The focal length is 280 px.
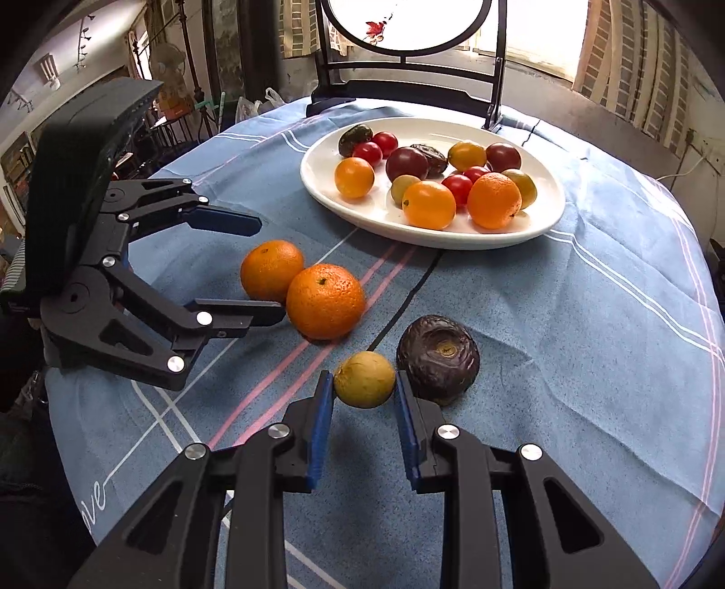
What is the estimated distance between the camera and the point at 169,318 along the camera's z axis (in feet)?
0.331

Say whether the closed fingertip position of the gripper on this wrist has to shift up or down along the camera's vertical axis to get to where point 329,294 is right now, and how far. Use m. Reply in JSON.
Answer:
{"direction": "up", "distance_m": 0.044}

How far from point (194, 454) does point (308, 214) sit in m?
0.213

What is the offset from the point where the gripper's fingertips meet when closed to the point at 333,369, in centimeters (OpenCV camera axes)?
(-1.8, -0.4, 2.0)

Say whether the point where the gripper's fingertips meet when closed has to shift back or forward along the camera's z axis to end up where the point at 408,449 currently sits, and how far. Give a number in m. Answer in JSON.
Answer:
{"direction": "back", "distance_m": 0.054}

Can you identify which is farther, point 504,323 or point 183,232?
point 183,232

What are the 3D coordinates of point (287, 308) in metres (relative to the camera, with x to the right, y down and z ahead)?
(-0.043, 0.000, 0.154)

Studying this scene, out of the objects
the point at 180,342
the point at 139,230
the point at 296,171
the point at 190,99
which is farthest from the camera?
the point at 190,99

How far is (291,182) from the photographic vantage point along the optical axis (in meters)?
0.269

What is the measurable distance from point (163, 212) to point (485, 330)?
0.208m

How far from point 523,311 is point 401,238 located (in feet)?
0.310

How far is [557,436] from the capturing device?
0.110 m

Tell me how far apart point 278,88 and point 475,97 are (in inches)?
57.48

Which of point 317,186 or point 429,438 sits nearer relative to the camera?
point 429,438

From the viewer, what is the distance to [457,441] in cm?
7.0

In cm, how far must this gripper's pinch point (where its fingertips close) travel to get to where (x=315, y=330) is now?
4.1

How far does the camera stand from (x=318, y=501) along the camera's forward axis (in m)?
0.107

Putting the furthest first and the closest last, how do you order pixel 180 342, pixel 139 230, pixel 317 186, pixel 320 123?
pixel 320 123, pixel 317 186, pixel 139 230, pixel 180 342

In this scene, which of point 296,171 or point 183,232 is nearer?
point 183,232

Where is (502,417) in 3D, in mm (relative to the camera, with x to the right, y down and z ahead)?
(71, 56, 123)

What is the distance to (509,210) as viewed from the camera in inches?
6.86

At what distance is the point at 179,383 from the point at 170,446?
64mm

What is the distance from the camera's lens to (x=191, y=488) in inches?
1.86

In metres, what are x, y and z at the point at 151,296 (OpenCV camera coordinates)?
(-0.096, -0.005, 0.099)

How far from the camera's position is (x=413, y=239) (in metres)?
0.172

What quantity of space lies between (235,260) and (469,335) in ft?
0.580

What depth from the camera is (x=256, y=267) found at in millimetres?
158
